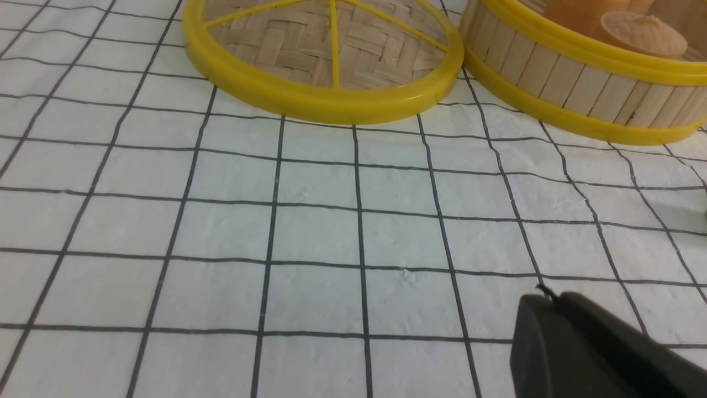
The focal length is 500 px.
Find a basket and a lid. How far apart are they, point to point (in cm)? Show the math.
Basket: at (574, 83), depth ≈ 34.9 cm
Lid: at (325, 56), depth ≈ 34.5 cm
Difference across the image ≈ 17.4 cm
Depth difference = 34.9 − 34.5 = 0.4 cm
Distance = √(difference across the image² + depth difference²) = √(17.4² + 0.4²) = 17.4 cm
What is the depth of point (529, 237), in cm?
28.4
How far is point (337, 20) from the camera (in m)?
0.368
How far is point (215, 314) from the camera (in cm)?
22.1
